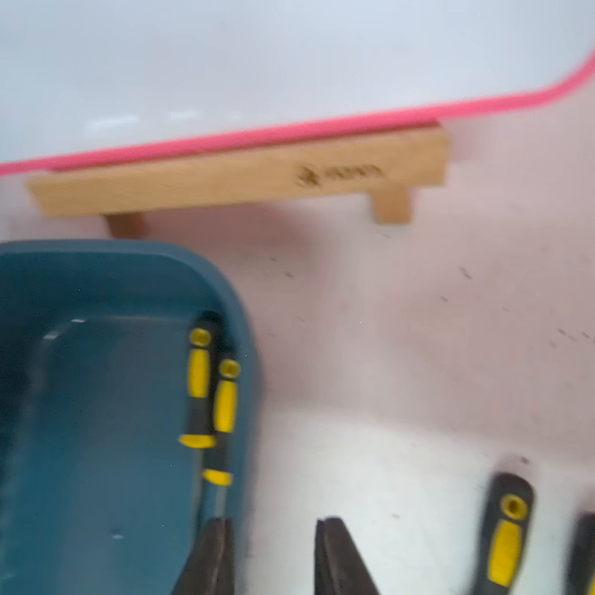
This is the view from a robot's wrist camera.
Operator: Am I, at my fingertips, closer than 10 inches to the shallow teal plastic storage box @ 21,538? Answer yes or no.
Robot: yes
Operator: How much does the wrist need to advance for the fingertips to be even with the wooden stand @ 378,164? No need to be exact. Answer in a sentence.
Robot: The along-axis distance from the fingertips to the wooden stand @ 378,164 works out to 4 inches.
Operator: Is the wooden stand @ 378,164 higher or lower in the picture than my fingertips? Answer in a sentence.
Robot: The wooden stand @ 378,164 is higher in the picture.
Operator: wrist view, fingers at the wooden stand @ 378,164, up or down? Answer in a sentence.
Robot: For pointing at the wooden stand @ 378,164, the required shift in the wrist image is up.
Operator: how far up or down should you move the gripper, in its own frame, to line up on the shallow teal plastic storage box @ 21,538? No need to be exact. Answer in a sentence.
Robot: The gripper's vertical error to the shallow teal plastic storage box @ 21,538, expressed in its own frame, is 4 inches down.
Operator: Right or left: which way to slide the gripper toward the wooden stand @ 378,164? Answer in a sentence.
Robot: Compared with the jaws, the wooden stand @ 378,164 is off to the right.
